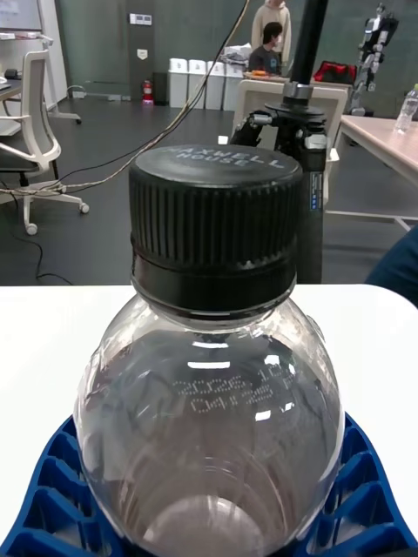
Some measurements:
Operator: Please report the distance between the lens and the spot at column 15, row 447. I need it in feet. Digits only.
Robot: 0.6
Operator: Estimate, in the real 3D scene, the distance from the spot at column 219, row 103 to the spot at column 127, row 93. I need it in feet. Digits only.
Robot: 5.0
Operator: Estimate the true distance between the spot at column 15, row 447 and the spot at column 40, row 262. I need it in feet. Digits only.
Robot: 5.9
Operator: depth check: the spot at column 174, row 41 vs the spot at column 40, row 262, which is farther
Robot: spot at column 174, row 41
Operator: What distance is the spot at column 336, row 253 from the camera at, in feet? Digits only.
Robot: 7.1
